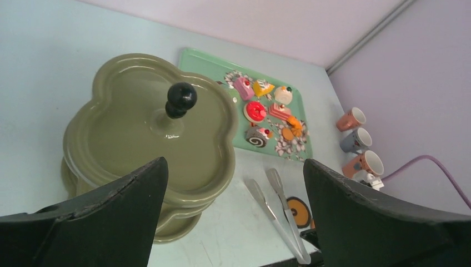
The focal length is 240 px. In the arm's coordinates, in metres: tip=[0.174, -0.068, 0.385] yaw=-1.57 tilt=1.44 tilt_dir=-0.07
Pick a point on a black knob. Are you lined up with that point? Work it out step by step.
Black knob: pixel (182, 92)
Spot straight below the gripper: (180, 207)
Error right in the picture ≈ -0.027 m
Error up in the picture ≈ 0.094 m
Picture right, in the arm's axes = (cos(yaw), sin(yaw)) = (cos(-1.57), sin(-1.57)) = (0.001, -1.000)
Picture up, in the arm's axes = (-sin(yaw), cos(yaw)) = (1.000, 0.001)
Move = error right × picture right + error up × picture up = -0.027 × (0.001, -1.000) + 0.094 × (1.000, 0.001) = (0.094, 0.027) m
Goal = tip + move = (0.174, -0.068) + (0.094, 0.027) = (0.268, -0.041) m
Length of the move = √(0.094² + 0.027²) = 0.098 m
Lined up (within 0.02 m)? 0.098 ≥ 0.02, so no
